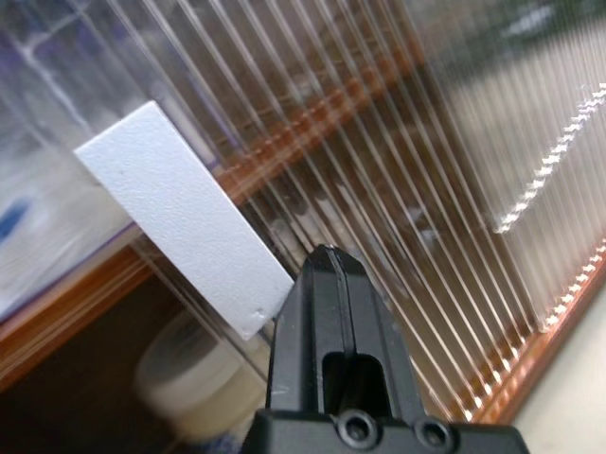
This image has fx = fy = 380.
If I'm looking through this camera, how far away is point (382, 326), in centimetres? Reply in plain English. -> The depth of point (382, 326) is 7 centimetres.
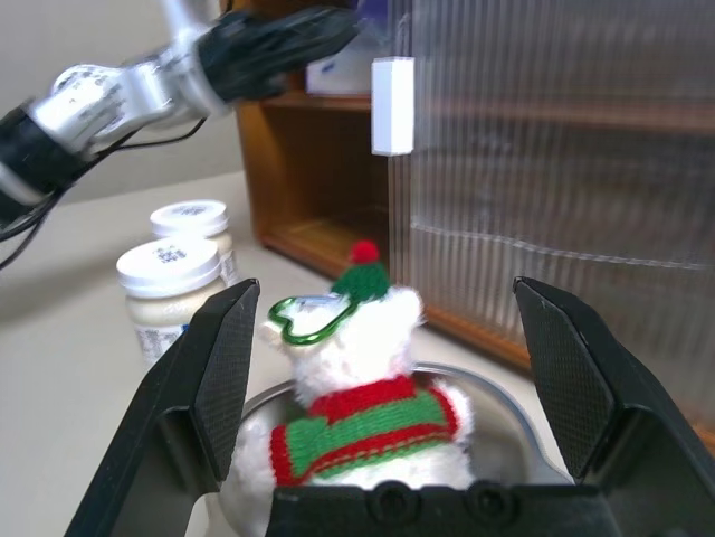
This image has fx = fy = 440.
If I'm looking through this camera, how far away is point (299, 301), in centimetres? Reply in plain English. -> The depth of point (299, 301) is 21 centimetres.
